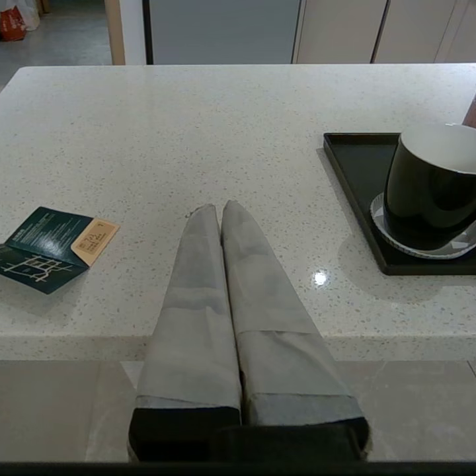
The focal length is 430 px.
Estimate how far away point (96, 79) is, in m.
0.78
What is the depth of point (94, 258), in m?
0.42
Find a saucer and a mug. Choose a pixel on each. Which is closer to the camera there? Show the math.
Saucer: at (465, 242), depth ≈ 42.2 cm
Mug: at (457, 170), depth ≈ 37.7 cm
Comparison: 37.7 < 42.2
Closer to the camera: mug
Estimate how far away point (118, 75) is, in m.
0.78
